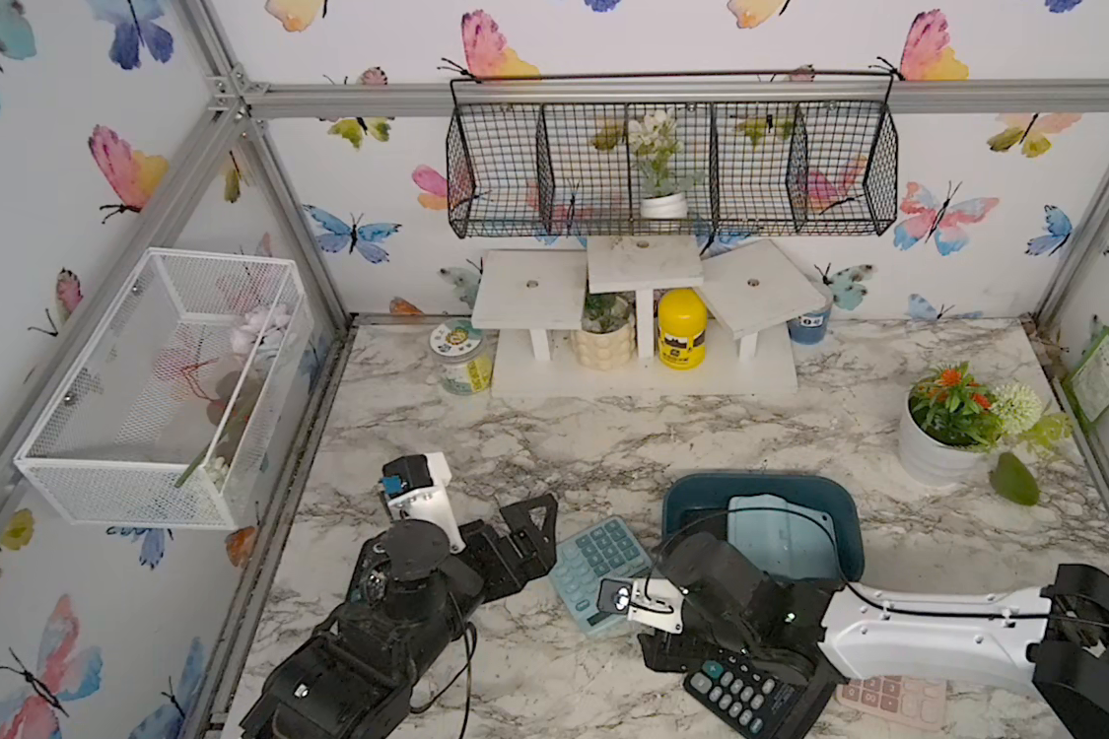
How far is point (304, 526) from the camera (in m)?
0.99
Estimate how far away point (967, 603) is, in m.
0.53
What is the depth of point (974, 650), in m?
0.50
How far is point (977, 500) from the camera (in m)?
1.02
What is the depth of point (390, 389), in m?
1.15
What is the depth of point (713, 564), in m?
0.64
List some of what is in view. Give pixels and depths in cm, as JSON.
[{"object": "yellow plastic jar", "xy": [681, 311], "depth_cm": 107.7}, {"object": "white wooden riser shelf", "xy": [668, 318], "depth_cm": 108.7}, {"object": "sunflower seed can", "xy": [467, 354], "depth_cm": 108.0}, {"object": "blue can", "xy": [809, 329], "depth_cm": 117.4}, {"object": "cream bumpy plant pot", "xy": [607, 330], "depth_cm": 113.0}]
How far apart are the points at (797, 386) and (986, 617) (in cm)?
63.4
